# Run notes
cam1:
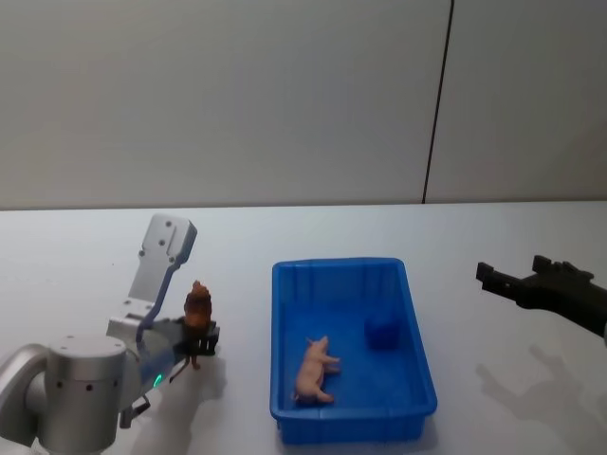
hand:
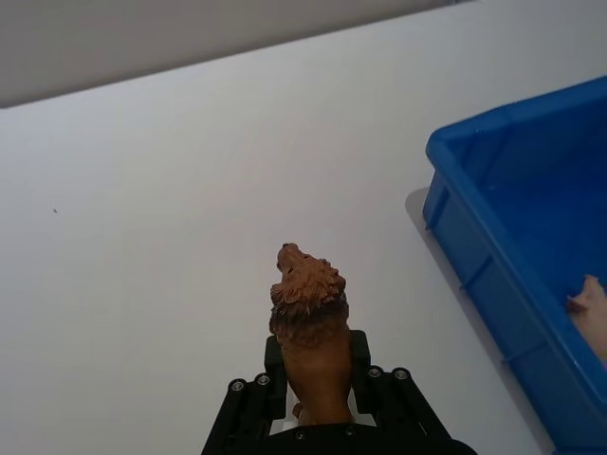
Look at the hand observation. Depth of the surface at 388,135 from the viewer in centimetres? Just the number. 29.5
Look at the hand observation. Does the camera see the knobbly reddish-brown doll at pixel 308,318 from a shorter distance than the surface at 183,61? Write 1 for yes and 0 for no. 1
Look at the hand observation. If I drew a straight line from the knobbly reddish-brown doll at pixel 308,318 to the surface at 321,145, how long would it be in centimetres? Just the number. 17.4
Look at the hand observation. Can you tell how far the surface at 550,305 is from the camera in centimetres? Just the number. 15.1
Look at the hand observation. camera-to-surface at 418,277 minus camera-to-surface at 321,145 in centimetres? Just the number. -5.3
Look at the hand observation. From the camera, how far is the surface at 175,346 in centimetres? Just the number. 21.7
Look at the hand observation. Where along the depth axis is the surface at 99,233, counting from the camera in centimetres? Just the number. 25.4
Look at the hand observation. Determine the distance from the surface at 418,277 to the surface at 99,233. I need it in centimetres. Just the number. 21.5
